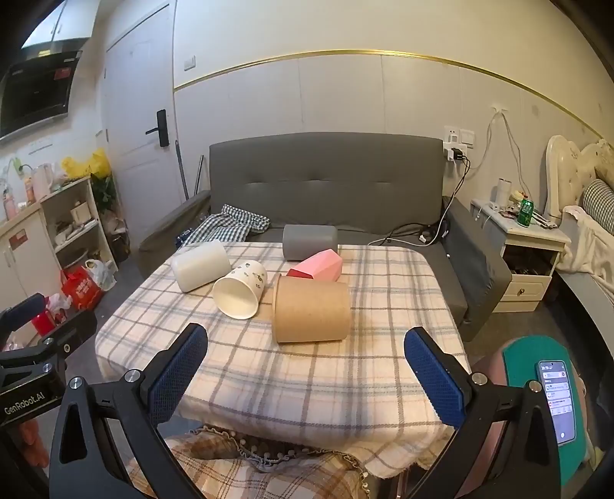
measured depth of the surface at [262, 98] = 983 mm.
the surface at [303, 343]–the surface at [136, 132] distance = 1826 mm.
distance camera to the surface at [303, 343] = 294 mm.
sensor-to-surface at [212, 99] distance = 1020 mm.
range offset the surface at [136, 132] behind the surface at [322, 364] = 927 mm.
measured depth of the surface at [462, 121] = 816 mm.
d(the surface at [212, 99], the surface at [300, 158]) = 657 mm.
